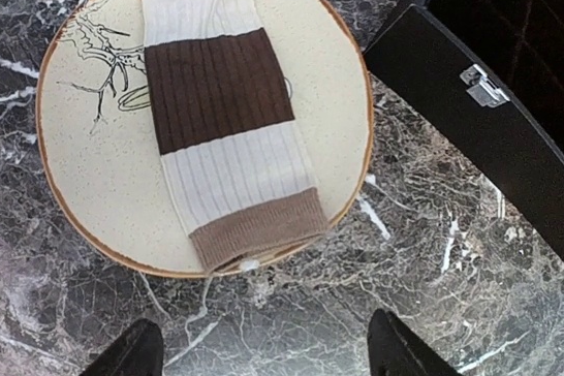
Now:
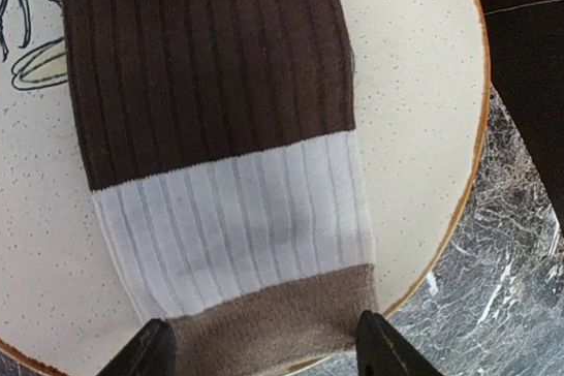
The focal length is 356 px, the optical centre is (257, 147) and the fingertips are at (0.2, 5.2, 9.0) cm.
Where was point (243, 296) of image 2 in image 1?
[242, 209]
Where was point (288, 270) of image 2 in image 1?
[267, 195]
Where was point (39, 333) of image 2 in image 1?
[123, 238]
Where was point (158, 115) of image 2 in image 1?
[194, 117]
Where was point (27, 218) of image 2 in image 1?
[122, 174]
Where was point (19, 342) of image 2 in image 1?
[109, 242]
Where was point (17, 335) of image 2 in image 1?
[108, 238]
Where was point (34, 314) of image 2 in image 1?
[121, 228]
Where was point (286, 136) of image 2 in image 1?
[257, 124]
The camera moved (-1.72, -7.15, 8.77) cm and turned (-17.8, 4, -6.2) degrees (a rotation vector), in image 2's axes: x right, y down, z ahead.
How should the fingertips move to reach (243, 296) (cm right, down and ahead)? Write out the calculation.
In image 1: (242, 209)
Lens distortion: small
With the camera's turn undone = (242, 209) rotated by (17.8, -4, 6.2) degrees = (216, 94)
Disparity in y = 94 - 296 = -202 px
Pixels from centre = 94 - 147 = -53 px
Depth = (focal length * move down - pixels from centre * move ahead) / disparity = (356 * (-7.15) - (-53) * 8.77) / (-202) = (-2545.4 - (-464.81)) / (-202) = -2080.59 / (-202) = 10.3 cm
Right of the camera ≈ -0.4 cm
Down from the camera ≈ 4.6 cm
From the fingertips = (right, down, depth) - fingertips = (-0.4, 4.6, 10.3) - (0.2, 5.2, 9.0) = (-0.6, -0.6, 1.3) cm
Would the fingertips close on that exact spot? maybe
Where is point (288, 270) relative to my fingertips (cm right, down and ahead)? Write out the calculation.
In image 1: (267, 195)
Lens distortion: small
With the camera's turn undone = (267, 195) rotated by (17.8, -4, 6.2) degrees = (243, 83)
Disparity in y = 83 - 270 = -187 px
Pixels from centre = 83 - 147 = -64 px
Depth = (focal length * move down - pixels from centre * move ahead) / disparity = (356 * (-7.15) - (-64) * 8.77) / (-187) = (-2545.4 - (-561.28)) / (-187) = -1984.12 / (-187) = 10.6 cm
Right of the camera ≈ 1.0 cm
Down from the camera ≈ 3.8 cm
From the fingertips = (right, down, depth) - fingertips = (1.0, 3.8, 10.6) - (0.2, 5.2, 9.0) = (0.8, -1.4, 1.6) cm
Would the fingertips close on that exact spot? no
